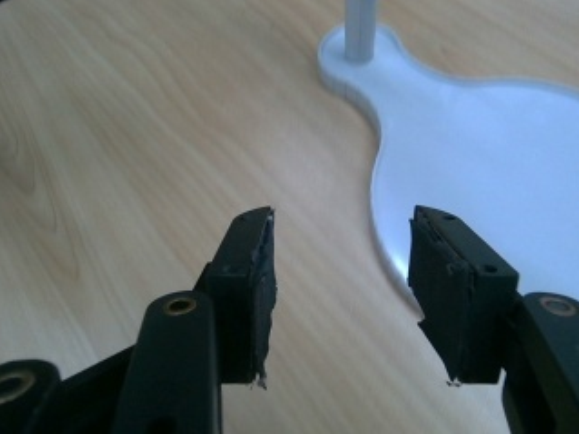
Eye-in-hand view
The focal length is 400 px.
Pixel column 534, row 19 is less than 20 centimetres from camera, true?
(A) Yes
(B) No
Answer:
B
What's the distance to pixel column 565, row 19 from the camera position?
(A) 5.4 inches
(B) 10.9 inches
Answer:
B
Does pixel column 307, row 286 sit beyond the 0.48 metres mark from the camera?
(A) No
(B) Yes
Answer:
A
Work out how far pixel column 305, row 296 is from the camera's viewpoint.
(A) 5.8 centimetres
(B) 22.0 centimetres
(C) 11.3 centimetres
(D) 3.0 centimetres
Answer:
B
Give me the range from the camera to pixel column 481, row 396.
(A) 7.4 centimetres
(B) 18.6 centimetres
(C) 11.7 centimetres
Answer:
B
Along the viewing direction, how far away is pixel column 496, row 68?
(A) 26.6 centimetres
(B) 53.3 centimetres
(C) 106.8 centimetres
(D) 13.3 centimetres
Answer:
A
